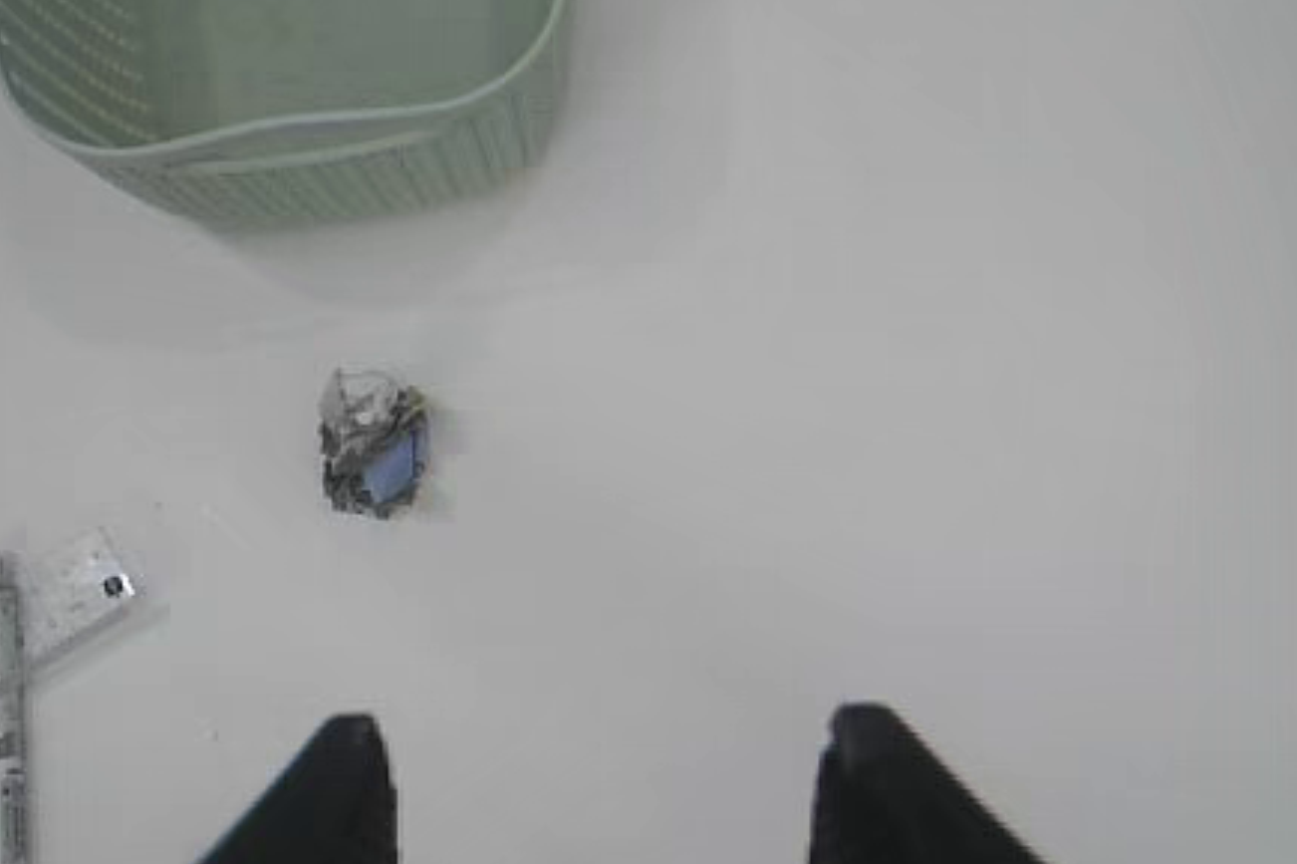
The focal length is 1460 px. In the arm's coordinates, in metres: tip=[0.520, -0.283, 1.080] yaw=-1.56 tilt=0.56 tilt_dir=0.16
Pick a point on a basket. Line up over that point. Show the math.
Basket: pixel (279, 1)
Spot straight below the gripper: (676, 665)
Error right in the picture ~ -0.124 m
Error up in the picture ~ 0.212 m
Picture right, in the arm's axes = (cos(yaw), sin(yaw)) = (cos(-1.56), sin(-1.56)) = (0.011, -1.000)
Picture up, in the arm's axes = (-sin(yaw), cos(yaw)) = (1.000, 0.011)
Move = error right * picture right + error up * picture up = -0.124 * (0.011, -1.000) + 0.212 * (1.000, 0.011) = (0.211, 0.126) m
Goal = tip + move = (0.520, -0.283) + (0.211, 0.126) = (0.731, -0.157) m
Length of the move = sqrt(0.211**2 + 0.126**2) = 0.246 m
Lined up before moving (within 0.02 m)? 0.246 >= 0.02, so no
